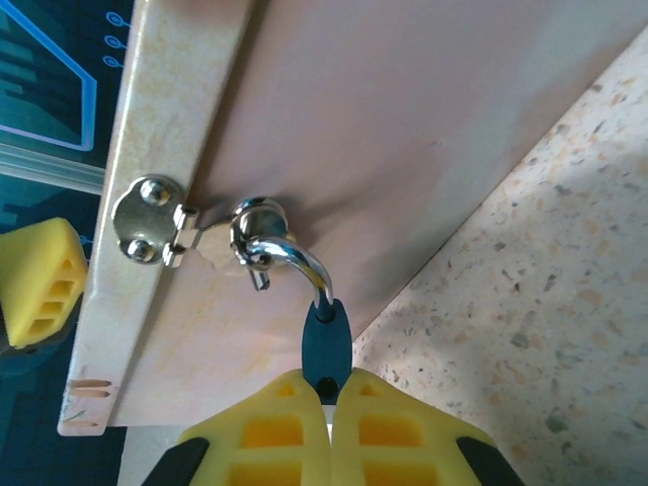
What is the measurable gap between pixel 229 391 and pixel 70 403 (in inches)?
2.08

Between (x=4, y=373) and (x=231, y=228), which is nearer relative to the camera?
(x=231, y=228)

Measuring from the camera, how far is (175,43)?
0.057m

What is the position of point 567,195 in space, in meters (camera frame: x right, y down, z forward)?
(0.052, -0.011, 0.084)

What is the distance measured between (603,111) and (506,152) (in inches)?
0.77

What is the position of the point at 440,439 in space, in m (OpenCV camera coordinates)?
(0.018, 0.031, 0.062)

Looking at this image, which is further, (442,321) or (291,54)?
(442,321)

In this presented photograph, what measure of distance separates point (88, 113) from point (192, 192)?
648 millimetres

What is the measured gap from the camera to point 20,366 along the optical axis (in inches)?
25.66

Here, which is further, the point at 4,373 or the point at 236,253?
the point at 4,373

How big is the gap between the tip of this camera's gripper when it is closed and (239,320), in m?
0.037

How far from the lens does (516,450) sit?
8.3 cm

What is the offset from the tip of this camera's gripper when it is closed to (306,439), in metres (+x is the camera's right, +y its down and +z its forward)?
(-0.004, -0.004, -0.030)

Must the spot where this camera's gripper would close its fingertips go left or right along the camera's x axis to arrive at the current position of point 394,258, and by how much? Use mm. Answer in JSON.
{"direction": "right", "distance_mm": 18}

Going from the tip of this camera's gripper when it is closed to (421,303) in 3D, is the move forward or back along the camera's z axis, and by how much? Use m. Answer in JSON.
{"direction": "forward", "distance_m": 0.023}

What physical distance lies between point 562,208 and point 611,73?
29mm

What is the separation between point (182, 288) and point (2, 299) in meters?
0.145

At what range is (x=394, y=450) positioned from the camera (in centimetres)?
6.0

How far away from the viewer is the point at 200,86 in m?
0.062

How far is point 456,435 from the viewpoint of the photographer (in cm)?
6.3

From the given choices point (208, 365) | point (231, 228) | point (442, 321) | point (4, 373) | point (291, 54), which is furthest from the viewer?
point (4, 373)

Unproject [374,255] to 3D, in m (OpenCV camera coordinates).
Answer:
(0.013, 0.002, 0.108)

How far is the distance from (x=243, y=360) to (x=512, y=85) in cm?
11.3

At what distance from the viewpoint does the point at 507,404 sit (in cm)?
8.7

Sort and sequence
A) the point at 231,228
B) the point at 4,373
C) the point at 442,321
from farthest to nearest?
1. the point at 4,373
2. the point at 442,321
3. the point at 231,228

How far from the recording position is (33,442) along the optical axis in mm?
637

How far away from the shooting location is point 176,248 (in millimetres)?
82
